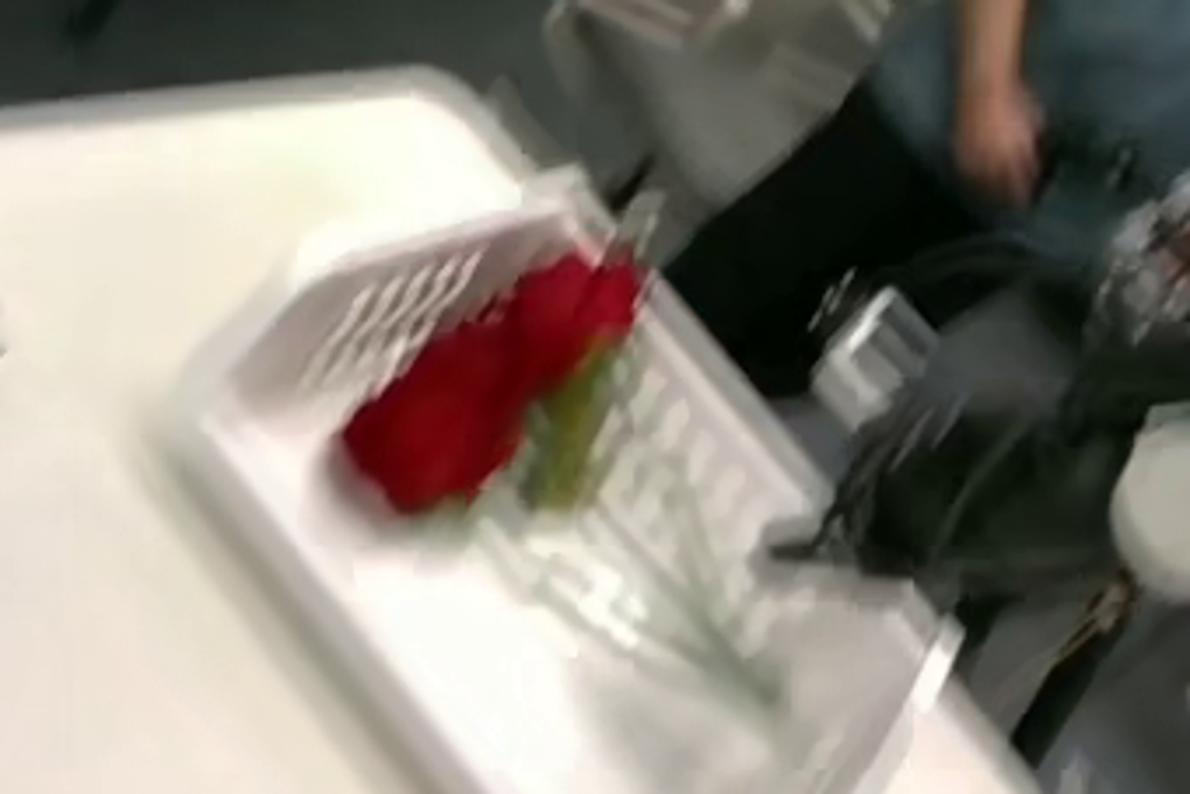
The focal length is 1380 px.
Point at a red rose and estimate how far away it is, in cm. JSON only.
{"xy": [558, 316], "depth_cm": 76.1}
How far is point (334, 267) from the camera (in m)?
0.643
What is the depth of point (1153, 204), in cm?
168.2
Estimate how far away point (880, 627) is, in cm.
80.4
